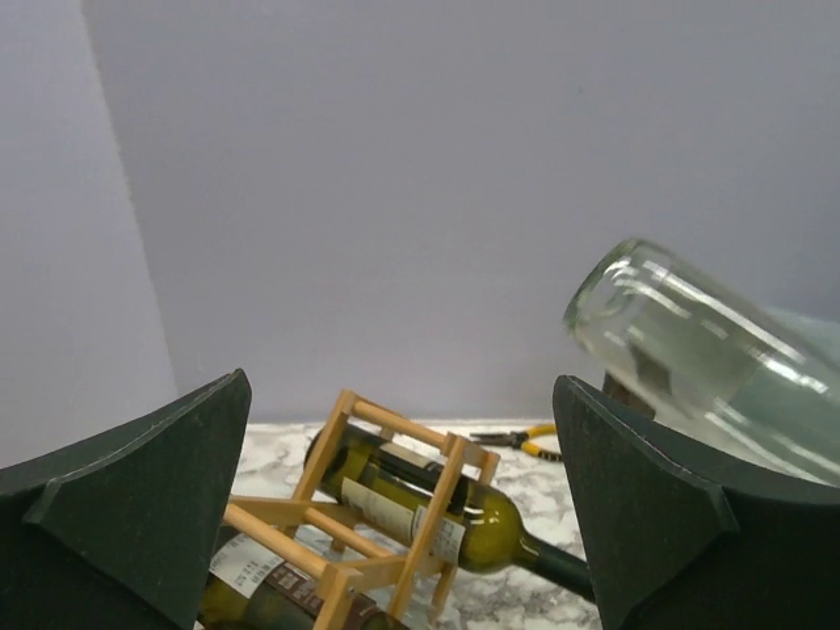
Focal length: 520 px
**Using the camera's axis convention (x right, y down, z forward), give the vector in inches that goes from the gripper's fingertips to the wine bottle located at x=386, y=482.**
(-1.1, 5.1, 12.9)

